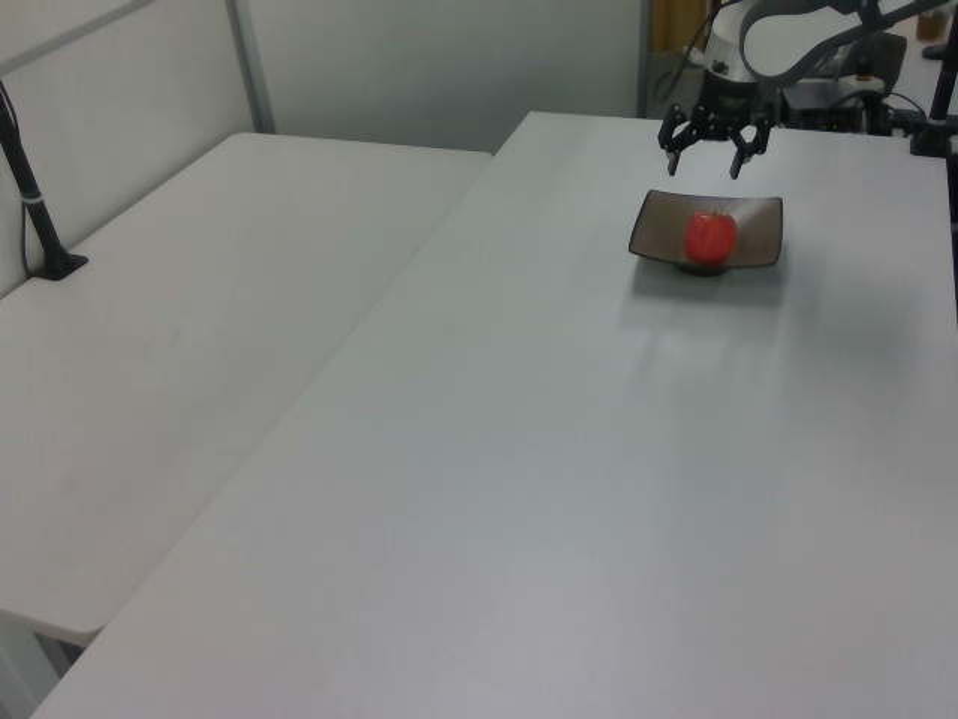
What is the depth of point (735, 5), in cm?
112.7
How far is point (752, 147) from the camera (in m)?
1.30
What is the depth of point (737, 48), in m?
1.16
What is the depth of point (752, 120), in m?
1.27
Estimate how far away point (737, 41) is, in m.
1.15
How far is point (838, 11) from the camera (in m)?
0.98
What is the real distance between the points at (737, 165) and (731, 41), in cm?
21.2
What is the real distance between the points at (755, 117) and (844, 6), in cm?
29.8
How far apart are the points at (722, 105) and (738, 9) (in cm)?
13.1
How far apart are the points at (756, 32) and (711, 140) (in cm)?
25.7
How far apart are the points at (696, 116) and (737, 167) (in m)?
0.11
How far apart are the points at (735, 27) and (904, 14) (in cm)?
23.9
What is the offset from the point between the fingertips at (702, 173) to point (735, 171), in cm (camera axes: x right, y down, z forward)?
4.4, 0.1, -1.4
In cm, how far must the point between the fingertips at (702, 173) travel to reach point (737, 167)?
4.9
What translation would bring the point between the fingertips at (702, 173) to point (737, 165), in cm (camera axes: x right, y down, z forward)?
4.5, -0.7, -1.9
